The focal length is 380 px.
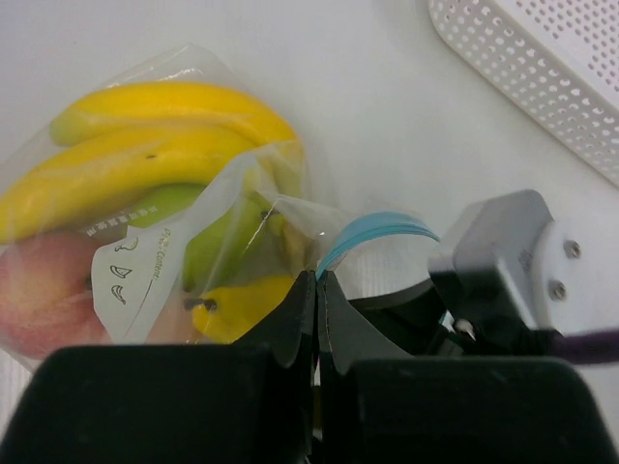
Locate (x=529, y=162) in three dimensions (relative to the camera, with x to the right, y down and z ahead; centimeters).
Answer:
(19.8, -6.4, 34.4)

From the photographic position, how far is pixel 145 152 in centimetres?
22.3

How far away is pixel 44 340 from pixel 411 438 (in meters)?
0.24

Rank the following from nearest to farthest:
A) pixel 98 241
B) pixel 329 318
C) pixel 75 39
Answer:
pixel 329 318
pixel 98 241
pixel 75 39

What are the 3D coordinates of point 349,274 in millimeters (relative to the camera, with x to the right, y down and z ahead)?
(28, 32, 297)

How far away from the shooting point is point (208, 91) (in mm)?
242

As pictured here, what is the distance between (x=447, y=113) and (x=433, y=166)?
0.169 feet

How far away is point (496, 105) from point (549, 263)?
0.957ft

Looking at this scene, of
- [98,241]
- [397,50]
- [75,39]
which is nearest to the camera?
[98,241]

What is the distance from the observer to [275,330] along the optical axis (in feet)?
0.29

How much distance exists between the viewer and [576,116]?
0.994ft

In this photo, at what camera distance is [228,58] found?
29.8 cm

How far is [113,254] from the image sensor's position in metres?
0.19

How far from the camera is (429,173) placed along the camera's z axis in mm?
322

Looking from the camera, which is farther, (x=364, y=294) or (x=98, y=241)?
(x=364, y=294)

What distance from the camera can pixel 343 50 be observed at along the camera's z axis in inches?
12.54

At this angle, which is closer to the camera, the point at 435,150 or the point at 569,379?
the point at 569,379

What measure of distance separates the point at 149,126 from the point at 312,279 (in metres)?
0.16

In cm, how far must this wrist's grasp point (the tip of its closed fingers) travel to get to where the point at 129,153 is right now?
14.7

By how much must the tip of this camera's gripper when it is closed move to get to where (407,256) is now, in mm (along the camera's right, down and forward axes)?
(75, 0, 160)

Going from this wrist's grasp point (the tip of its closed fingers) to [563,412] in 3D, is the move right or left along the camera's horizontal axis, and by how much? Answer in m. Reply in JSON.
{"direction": "right", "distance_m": 0.019}

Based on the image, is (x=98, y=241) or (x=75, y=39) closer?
(x=98, y=241)

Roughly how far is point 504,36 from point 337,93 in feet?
0.43

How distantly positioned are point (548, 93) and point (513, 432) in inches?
13.62

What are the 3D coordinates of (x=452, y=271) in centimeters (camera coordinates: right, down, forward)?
(4.0, 1.1, 11.1)

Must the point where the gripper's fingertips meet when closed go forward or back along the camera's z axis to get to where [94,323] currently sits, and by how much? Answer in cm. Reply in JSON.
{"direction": "forward", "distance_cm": 5.9}

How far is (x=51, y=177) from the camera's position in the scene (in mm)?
211
